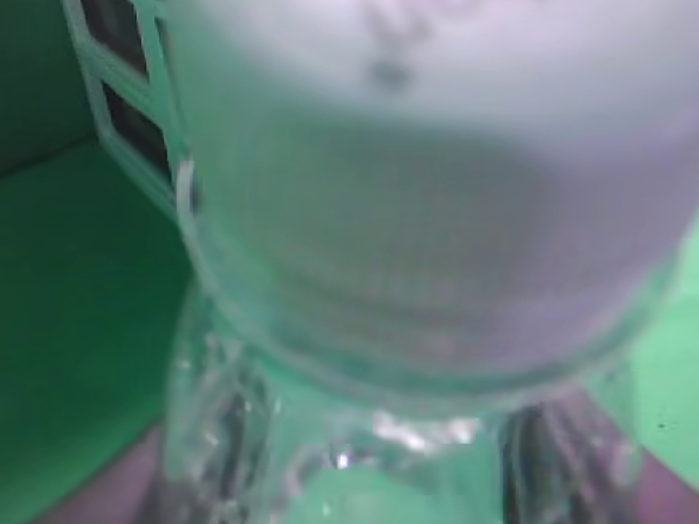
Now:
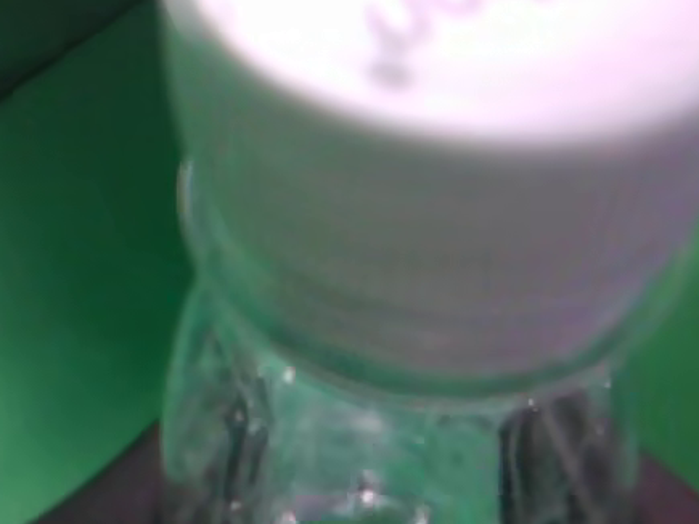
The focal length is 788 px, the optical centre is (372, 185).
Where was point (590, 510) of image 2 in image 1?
on the gripper
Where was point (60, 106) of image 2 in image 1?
out of view
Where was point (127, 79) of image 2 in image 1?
[13, 225]
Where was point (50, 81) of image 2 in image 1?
out of view
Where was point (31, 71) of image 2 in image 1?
out of view
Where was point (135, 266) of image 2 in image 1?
out of view
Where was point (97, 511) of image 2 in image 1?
on the gripper
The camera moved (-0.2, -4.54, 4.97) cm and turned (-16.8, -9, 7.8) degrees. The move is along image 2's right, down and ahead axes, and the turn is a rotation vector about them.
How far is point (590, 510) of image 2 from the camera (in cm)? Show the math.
In image 1: it moves with the camera, so can't triangulate
Estimated depth ≈ 7.3 cm
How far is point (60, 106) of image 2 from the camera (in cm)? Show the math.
In image 1: out of view, so can't triangulate
Estimated depth ≈ 61.0 cm
